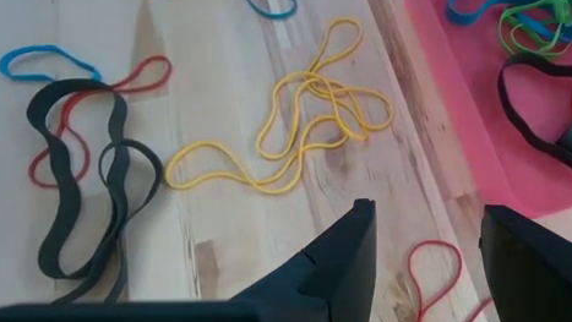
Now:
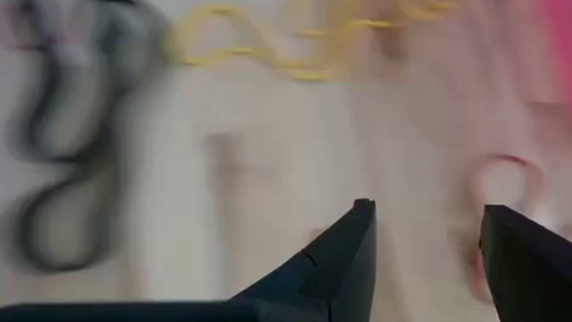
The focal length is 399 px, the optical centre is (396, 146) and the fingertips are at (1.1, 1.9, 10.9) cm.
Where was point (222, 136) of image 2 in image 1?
[207, 244]
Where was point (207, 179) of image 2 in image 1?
[195, 280]
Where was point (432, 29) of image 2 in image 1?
[370, 147]
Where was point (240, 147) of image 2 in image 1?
[222, 252]
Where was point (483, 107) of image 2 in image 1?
[413, 203]
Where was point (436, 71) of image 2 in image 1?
[375, 178]
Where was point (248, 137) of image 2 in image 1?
[227, 243]
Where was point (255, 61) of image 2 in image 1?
[233, 182]
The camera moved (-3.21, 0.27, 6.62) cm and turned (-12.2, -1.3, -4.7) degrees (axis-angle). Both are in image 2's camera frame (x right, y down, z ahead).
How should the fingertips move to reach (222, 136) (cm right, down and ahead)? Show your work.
Same point in image 1: (207, 244)
Lens distortion: small
Without the rotation = (207, 244) rotated by (12.2, 1.3, 4.7) degrees = (219, 142)
Disparity in y = 142 − 136 = 6 px, too small to triangulate
Depth by eye ≈ 21.6 cm
Right of the camera = (x − centre x) × depth ÷ focal length = (222 − 396) × 21.6 ÷ 399 = -9.4 cm
Down from the camera = (y − centre y) × depth ÷ focal length = (136 − 146) × 21.6 ÷ 399 = -0.5 cm
Offset = (right, down, depth) − fingertips = (-9.4, -0.5, 21.6) − (1.1, 1.9, 10.9) = (-10.5, -2.4, 10.7) cm
Between the fingers? no
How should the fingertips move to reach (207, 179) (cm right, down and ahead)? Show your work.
Same point in image 1: (195, 280)
Lens distortion: small
Without the rotation = (195, 280) rotated by (12.2, 1.3, 4.7) degrees = (208, 174)
Disparity in y = 174 − 179 = -5 px, too small to triangulate
Depth by eye ≈ 21.1 cm
Right of the camera = (x − centre x) × depth ÷ focal length = (207 − 396) × 21.1 ÷ 399 = -10.0 cm
Down from the camera = (y − centre y) × depth ÷ focal length = (179 − 146) × 21.1 ÷ 399 = 1.7 cm
Offset = (right, down, depth) − fingertips = (-10.0, 1.7, 21.1) − (1.1, 1.9, 10.9) = (-11.1, -0.2, 10.2) cm
Between the fingers? no
